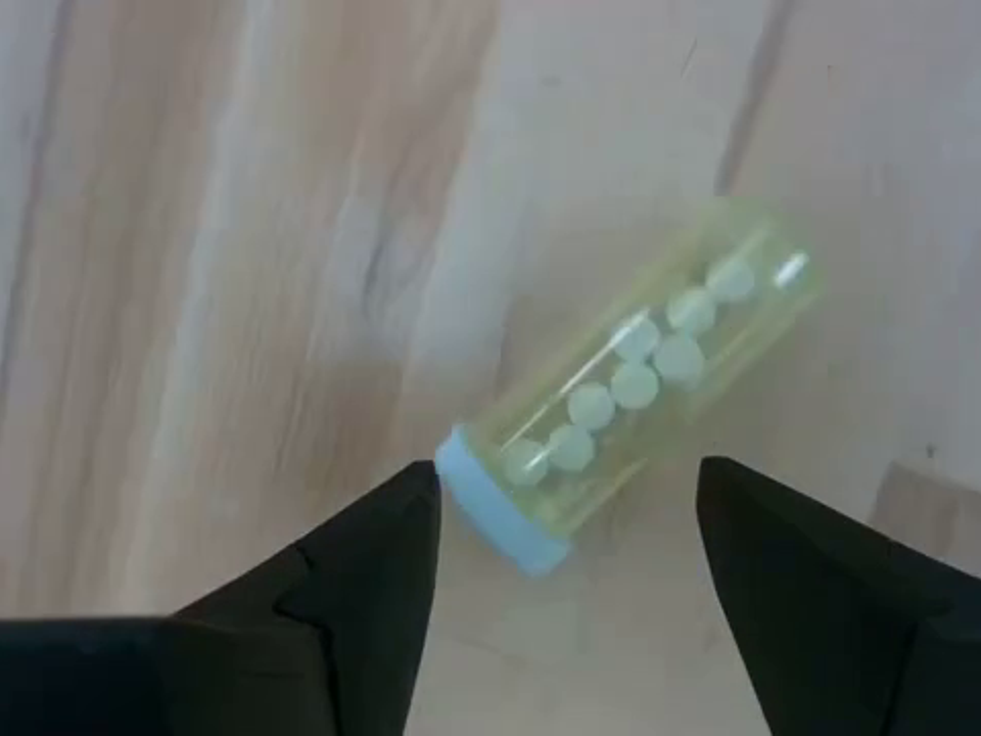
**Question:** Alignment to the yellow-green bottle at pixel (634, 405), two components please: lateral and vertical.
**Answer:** Right by 1.1 centimeters, up by 1.3 centimeters

